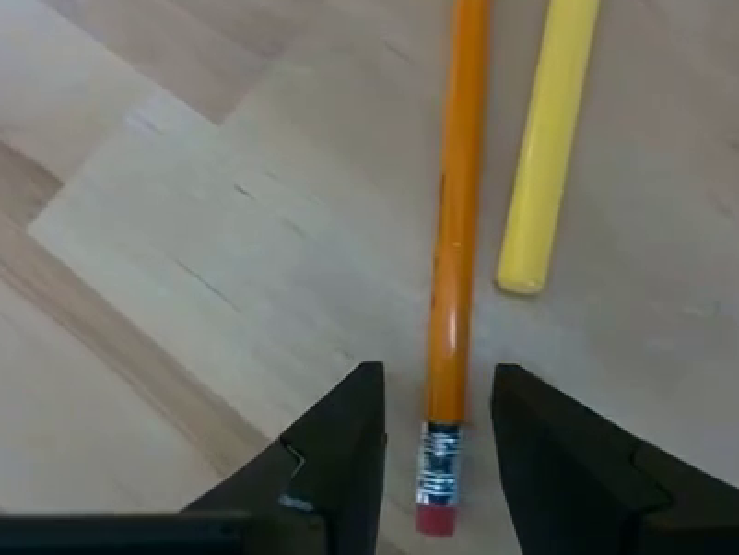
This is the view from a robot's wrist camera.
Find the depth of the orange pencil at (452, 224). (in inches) ~4.7 in
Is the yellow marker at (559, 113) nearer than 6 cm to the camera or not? no
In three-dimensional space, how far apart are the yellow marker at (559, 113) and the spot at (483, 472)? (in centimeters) ~7.2 cm
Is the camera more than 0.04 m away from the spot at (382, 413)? yes
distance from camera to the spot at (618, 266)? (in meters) ~0.115 m
